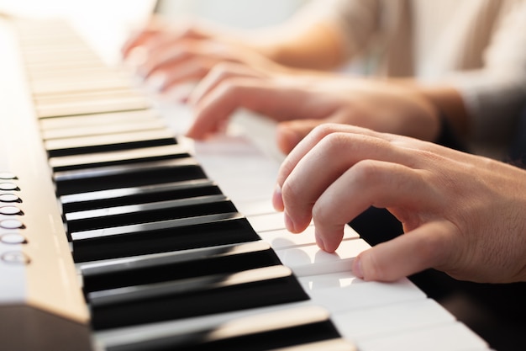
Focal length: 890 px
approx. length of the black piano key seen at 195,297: 81 mm
